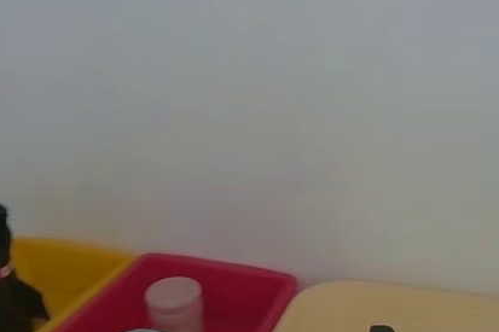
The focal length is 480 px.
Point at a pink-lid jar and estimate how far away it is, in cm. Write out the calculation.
Pixel: (173, 298)
Edges: (153, 325), (201, 323)
Apparent size = √((201 - 153)² + (325 - 323)²) = 48 px
Physical size ≈ 4.3 cm
Depth = focal length × physical size / apparent size = 480 × 4.3 / 48 = 43.0 cm
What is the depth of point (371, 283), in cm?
44.1
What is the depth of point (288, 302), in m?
0.442
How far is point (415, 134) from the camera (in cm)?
38.4
